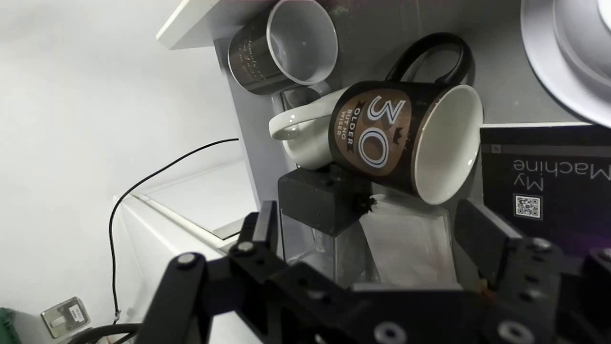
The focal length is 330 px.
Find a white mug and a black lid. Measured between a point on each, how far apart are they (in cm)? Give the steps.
White mug: pixel (308, 131), depth ≈ 33.6 cm
Black lid: pixel (320, 201), depth ≈ 35.0 cm
Gap across the image ≈ 7.4 cm
Depth gap = 35.0 − 33.6 = 1.4 cm
Total distance = √(gap across the image² + depth gap²) = √(7.4² + 1.4²) = 7.5 cm
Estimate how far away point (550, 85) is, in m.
0.217
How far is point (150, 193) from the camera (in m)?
0.875
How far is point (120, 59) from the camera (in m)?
0.919
